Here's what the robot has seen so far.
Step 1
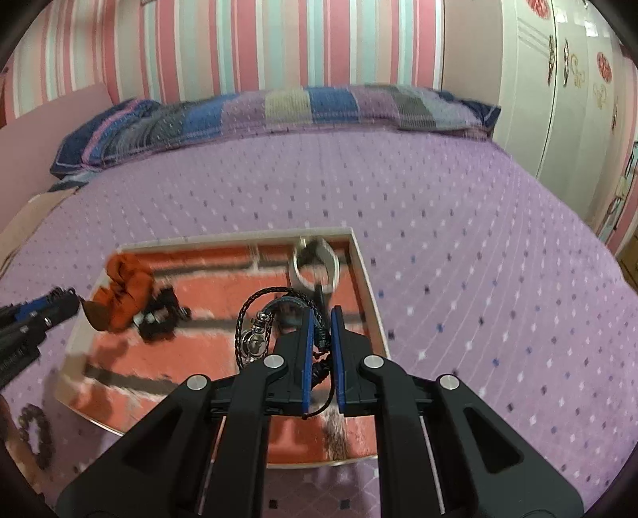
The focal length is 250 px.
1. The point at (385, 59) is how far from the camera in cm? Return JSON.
{"value_cm": 107.9}
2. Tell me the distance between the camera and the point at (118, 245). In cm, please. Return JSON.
{"value_cm": 33.3}
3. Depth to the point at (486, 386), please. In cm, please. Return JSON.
{"value_cm": 16.4}
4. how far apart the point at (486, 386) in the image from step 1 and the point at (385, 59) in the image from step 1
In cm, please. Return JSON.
{"value_cm": 158.3}
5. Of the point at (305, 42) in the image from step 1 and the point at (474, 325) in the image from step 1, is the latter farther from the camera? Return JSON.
{"value": false}
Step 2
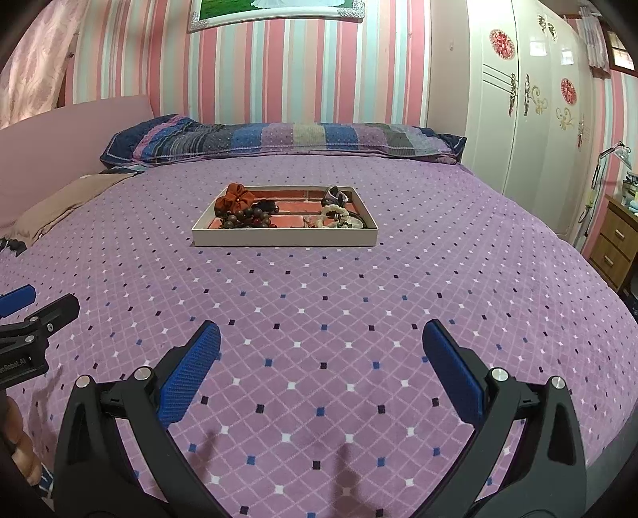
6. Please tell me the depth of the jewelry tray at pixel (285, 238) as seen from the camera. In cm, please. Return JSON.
{"value_cm": 41.7}
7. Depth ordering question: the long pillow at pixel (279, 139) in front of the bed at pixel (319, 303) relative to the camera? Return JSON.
{"value": false}
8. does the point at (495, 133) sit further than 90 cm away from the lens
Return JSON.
{"value": true}
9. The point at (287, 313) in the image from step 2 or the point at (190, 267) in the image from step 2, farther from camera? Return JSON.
{"value": "point at (190, 267) in the image from step 2"}
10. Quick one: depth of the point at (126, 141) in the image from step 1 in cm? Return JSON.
{"value_cm": 75.2}
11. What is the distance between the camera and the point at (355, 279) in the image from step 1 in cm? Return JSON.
{"value_cm": 27.7}
